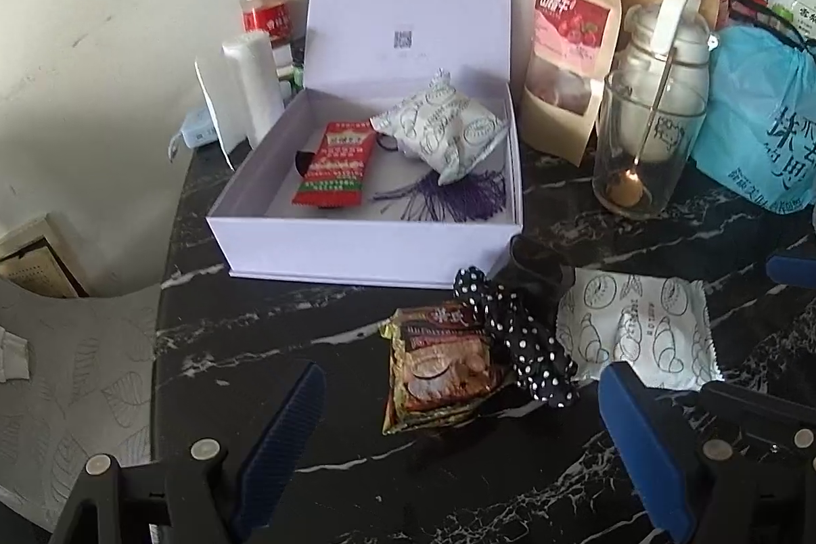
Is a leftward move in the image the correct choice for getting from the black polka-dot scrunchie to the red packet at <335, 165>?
yes
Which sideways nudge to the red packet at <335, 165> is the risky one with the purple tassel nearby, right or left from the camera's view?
right
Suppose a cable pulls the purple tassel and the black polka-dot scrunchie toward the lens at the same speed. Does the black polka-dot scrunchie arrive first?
yes
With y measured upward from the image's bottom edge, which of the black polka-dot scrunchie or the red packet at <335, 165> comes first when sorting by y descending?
the red packet
